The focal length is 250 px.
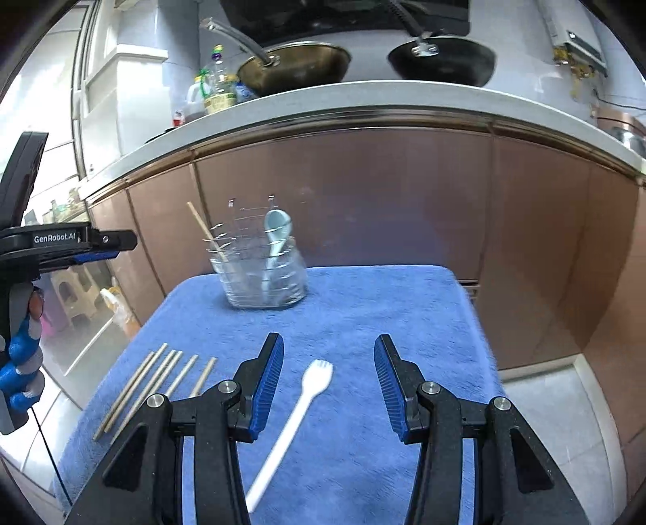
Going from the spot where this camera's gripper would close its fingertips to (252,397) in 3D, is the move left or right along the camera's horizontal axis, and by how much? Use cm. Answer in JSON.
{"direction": "left", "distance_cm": 2.5}

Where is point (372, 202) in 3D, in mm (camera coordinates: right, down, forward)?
(76, -125, 415)

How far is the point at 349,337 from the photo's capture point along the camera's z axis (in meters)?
0.323

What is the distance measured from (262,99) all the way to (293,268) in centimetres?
29.3

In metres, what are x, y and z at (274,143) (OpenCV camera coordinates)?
(-0.094, -0.227, 0.380)

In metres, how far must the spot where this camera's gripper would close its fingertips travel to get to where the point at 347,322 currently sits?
0.223

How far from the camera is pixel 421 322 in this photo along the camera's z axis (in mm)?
327

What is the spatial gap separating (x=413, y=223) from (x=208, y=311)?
40.3 centimetres

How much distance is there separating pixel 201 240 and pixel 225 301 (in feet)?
0.570

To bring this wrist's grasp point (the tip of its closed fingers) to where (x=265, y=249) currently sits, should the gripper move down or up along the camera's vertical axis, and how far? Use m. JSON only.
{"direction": "up", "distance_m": 0.072}

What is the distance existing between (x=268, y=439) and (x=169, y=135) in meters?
0.553

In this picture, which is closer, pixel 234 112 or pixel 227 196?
pixel 234 112

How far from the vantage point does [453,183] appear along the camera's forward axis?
1.217 ft

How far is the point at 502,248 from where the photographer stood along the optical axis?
0.410 meters

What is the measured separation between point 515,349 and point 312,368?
24.37 inches

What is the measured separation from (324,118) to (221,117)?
0.623ft

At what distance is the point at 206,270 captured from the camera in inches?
21.64

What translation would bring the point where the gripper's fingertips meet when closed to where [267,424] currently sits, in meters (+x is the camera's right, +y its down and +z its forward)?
(-0.066, 0.121, 0.095)

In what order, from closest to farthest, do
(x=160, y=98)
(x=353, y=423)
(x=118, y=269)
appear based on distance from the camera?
(x=353, y=423) → (x=160, y=98) → (x=118, y=269)

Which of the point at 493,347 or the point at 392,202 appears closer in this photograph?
the point at 392,202

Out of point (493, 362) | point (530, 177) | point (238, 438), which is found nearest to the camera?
point (238, 438)

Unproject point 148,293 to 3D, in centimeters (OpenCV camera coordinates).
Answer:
(-57.5, 5.9, 64.0)

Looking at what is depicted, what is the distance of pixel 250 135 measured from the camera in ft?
1.229

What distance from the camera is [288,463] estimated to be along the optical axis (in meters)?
0.184

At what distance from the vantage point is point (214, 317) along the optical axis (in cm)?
39.5

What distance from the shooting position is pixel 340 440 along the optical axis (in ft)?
0.664
